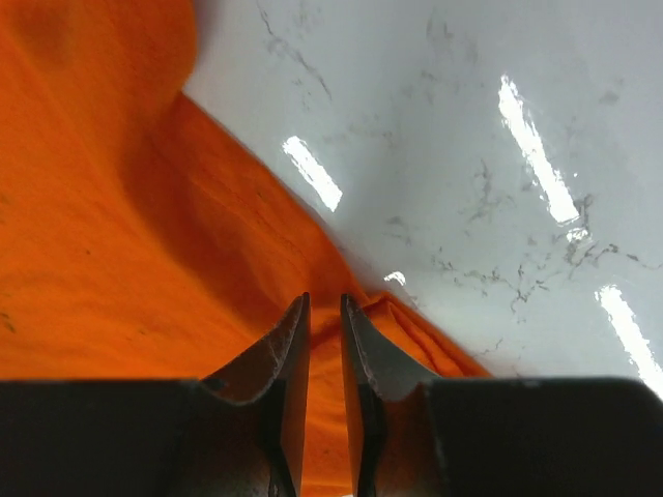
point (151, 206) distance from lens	15 cm.
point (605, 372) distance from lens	15 cm.
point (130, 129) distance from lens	14 cm.
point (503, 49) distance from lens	10 cm.
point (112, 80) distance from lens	13 cm.
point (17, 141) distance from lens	15 cm.
